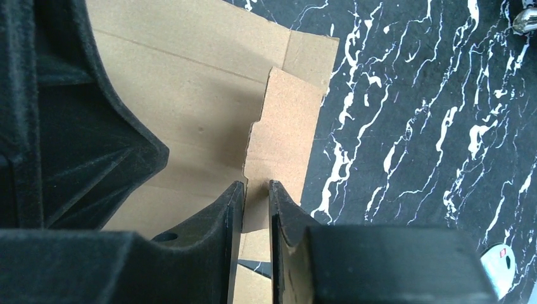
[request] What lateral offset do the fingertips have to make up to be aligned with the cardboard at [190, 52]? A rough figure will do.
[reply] 46 mm left, roughly.
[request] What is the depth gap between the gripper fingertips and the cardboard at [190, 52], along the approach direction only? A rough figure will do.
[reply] Roughly 96 mm.
